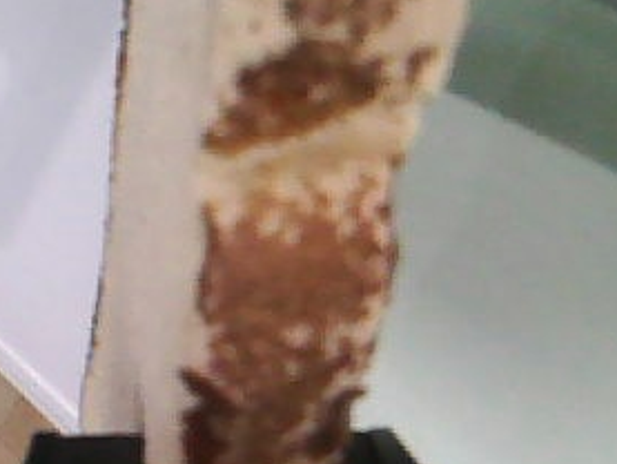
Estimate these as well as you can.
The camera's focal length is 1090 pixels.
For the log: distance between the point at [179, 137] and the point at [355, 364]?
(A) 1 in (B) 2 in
(A) 1 in
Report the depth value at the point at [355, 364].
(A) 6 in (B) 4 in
(B) 4 in
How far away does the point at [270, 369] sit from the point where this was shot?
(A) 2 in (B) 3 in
(B) 3 in
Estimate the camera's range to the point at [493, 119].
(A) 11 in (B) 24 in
(A) 11 in
